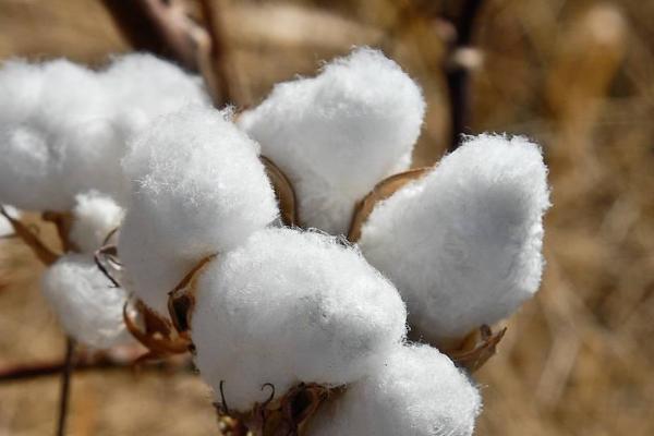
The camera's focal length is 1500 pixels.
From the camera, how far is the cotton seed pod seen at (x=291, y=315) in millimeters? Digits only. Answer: 268
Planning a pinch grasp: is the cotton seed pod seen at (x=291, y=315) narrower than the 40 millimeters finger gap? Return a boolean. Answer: true
